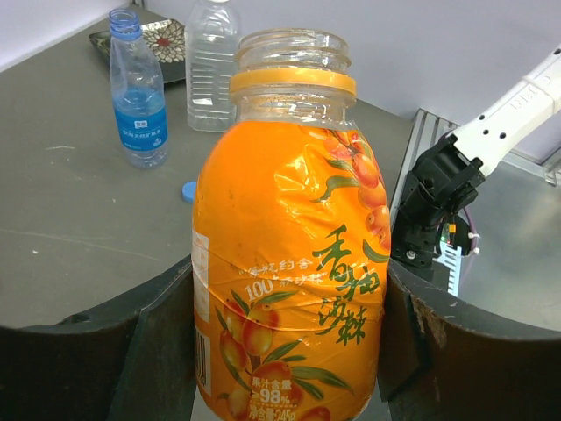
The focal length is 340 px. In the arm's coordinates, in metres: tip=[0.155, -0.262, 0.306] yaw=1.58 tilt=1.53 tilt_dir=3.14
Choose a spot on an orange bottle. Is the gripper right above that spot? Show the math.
Orange bottle: pixel (291, 214)
Going straight down, the gripper lands at: (287, 255)
Error right in the image ≈ -0.009 m
Error up in the image ≈ -0.024 m (measured in the arm's xy plane; from this camera angle, the point appears above the landing spot)
Image right, in the arm's axes = (cos(yaw), sin(yaw)) = (cos(1.58), sin(1.58)) = (-0.009, 1.000)
Image up, in the arm's axes = (-sin(yaw), cos(yaw)) = (-1.000, -0.009)
Move = error right × image right + error up × image up = -0.009 × (-0.009, 1.000) + (-0.024) × (-1.000, -0.009) = (0.024, -0.009) m
Goal = tip + move = (0.155, -0.262) + (0.024, -0.009) = (0.179, -0.271) m
Length of the move = √(0.024² + (-0.009)²) = 0.026 m
Lined up (within 0.02 m)? 0.026 ≥ 0.02, so no
